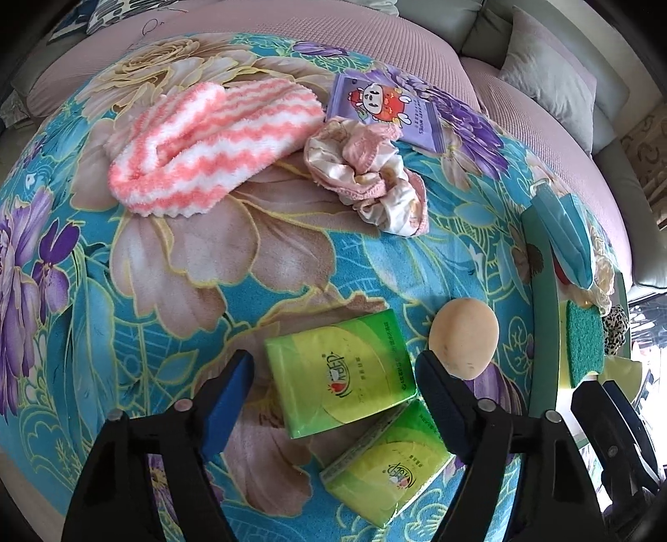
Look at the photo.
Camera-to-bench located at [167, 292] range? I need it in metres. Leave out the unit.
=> 0.120
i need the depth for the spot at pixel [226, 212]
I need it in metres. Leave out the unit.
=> 0.138
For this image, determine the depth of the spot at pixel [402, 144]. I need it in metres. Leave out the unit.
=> 0.184
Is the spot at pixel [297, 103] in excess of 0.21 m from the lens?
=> no
